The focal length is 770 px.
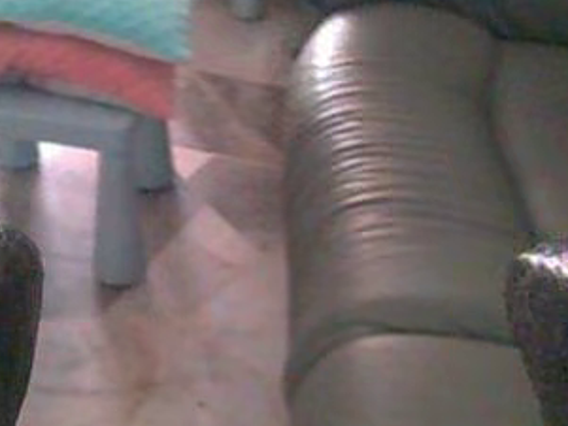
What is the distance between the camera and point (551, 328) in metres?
0.093

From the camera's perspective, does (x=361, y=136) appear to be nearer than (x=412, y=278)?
No

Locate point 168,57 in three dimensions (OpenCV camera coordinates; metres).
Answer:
(-0.151, -0.205, 1.009)

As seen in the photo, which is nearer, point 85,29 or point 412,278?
point 412,278

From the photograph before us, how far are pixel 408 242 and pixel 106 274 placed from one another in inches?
24.42

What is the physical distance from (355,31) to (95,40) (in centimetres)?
33.8

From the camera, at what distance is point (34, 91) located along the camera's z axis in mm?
1063

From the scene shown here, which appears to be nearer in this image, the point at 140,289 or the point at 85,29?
the point at 85,29

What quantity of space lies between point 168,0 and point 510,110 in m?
0.454

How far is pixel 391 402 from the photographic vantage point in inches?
23.42

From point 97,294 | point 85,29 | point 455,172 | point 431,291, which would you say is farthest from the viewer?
point 97,294

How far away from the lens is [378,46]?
3.135 feet

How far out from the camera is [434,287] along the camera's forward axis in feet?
2.249

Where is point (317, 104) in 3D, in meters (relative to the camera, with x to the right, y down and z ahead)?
(0.039, -0.128, 0.917)

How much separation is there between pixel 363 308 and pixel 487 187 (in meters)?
0.237

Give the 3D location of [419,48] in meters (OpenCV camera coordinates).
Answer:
(0.163, -0.201, 0.958)

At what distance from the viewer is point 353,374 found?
2.051 ft

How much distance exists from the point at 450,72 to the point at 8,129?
594 mm

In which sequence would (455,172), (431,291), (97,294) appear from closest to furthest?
(431,291)
(455,172)
(97,294)

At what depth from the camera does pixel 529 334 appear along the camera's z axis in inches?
3.94

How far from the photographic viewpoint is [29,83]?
41.64 inches

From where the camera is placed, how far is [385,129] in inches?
33.70

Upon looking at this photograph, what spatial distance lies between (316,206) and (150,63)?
0.350 m
